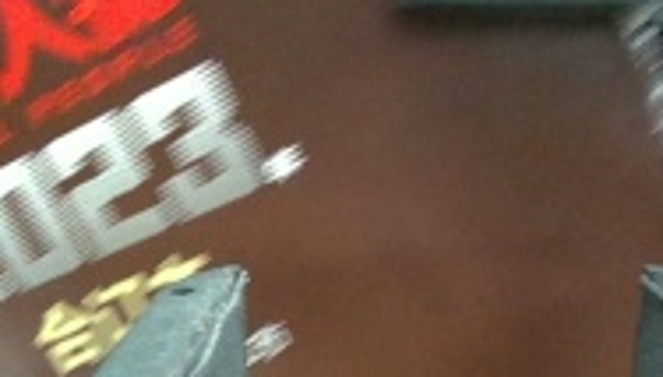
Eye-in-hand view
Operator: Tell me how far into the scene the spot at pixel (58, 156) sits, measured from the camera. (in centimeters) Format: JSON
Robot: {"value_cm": 15.0}
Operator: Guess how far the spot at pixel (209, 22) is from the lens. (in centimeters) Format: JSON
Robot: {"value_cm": 13.4}
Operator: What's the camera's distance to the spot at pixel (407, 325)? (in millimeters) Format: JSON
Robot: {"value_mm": 133}
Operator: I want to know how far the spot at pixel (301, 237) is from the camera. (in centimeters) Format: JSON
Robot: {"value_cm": 13.6}
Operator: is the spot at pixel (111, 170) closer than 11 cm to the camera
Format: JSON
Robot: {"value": false}
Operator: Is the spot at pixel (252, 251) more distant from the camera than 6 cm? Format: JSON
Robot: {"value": true}
